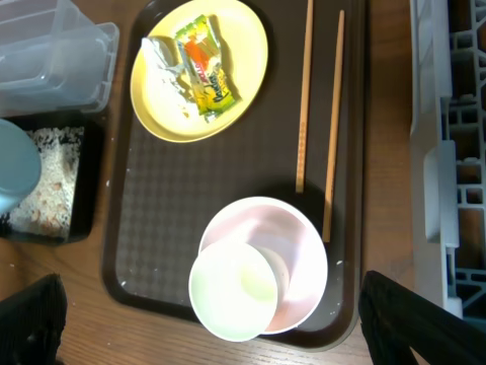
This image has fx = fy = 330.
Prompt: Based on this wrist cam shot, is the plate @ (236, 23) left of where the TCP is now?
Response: nope

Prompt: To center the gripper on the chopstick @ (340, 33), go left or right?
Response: right

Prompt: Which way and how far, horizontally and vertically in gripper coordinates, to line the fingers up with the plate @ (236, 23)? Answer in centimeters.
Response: right by 3.4 cm, then up by 7.9 cm

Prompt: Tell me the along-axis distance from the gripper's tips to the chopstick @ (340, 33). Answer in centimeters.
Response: about 29.6 cm

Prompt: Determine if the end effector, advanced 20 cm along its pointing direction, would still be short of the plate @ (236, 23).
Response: yep

